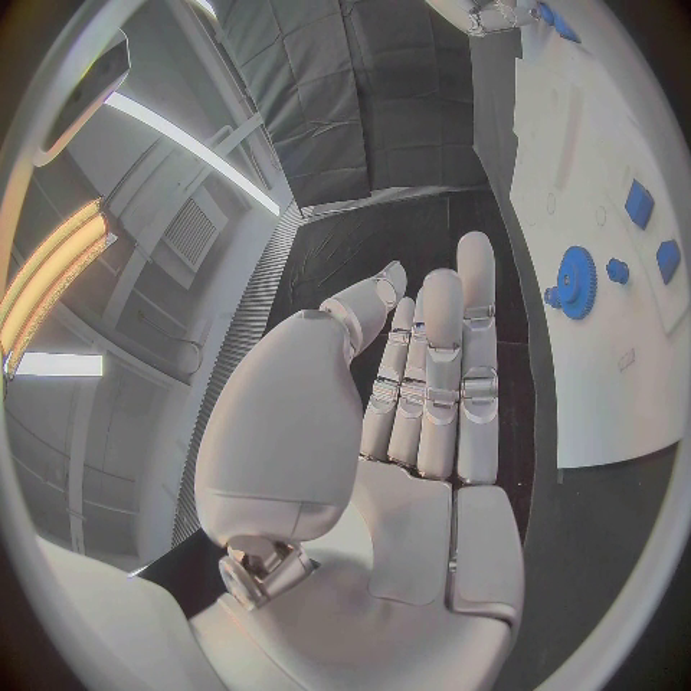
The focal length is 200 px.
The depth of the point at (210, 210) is one hundred thirty-nine centimetres.
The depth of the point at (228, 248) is one hundred fifty centimetres.
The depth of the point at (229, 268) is one hundred forty-nine centimetres.
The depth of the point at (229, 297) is one hundred forty-five centimetres.
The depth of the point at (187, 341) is one hundred eighteen centimetres.
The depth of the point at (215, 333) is one hundred thirty-three centimetres.
